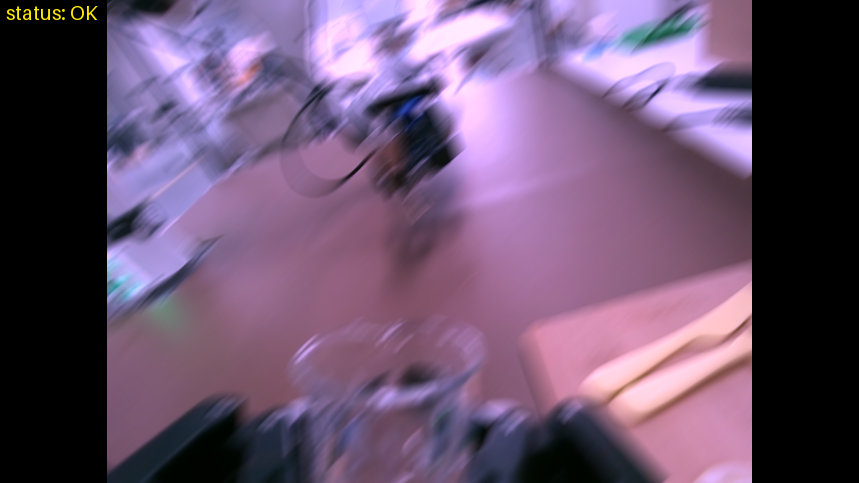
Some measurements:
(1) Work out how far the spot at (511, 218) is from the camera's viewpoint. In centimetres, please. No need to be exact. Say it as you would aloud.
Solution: Fifty-seven centimetres
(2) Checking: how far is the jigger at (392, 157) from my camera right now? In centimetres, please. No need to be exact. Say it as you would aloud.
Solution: Forty-eight centimetres
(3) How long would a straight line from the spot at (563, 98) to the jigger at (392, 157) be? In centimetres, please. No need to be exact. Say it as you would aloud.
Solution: Sixty-one centimetres
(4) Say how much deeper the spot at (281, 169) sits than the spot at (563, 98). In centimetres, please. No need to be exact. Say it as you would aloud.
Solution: Twenty-nine centimetres
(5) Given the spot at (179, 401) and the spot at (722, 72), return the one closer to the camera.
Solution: The spot at (179, 401)
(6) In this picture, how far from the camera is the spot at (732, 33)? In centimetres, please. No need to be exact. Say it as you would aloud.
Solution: Seventy-two centimetres
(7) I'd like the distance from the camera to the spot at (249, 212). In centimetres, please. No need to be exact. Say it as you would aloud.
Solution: Ninety-seven centimetres
